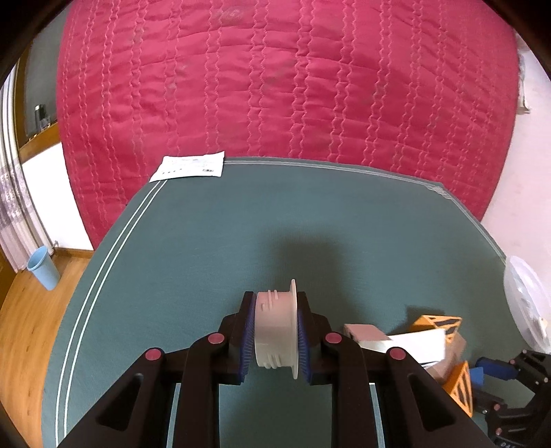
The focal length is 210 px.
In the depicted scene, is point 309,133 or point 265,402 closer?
point 265,402

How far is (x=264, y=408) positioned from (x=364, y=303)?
0.136 metres

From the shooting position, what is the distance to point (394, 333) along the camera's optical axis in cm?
16.8

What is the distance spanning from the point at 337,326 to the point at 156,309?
16.8 centimetres

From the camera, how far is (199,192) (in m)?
0.326

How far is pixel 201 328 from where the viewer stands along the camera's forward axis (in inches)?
6.46

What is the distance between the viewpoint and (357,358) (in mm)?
64

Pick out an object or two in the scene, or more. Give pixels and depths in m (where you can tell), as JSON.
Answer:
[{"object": "blue cup", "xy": [43, 267]}, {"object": "cream plastic cap", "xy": [276, 331], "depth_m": 0.104}, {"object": "paper slip", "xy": [189, 165], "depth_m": 0.389}, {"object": "green table", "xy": [241, 234], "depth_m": 0.257}, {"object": "red quilted cover", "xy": [276, 86], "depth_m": 0.379}]

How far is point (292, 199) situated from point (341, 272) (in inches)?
5.92

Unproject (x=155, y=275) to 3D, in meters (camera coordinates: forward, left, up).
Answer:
(0.199, 0.131, -0.035)

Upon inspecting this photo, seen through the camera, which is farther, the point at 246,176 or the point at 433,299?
the point at 246,176

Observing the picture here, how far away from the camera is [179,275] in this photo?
203mm

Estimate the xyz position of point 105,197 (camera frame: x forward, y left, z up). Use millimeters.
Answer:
(484, 528, 138)

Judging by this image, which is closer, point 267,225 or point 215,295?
point 215,295

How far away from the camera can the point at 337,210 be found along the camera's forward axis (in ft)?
1.029

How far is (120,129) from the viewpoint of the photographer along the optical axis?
1.239 ft

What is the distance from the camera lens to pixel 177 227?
10.20 inches

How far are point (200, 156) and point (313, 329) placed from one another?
0.446 meters
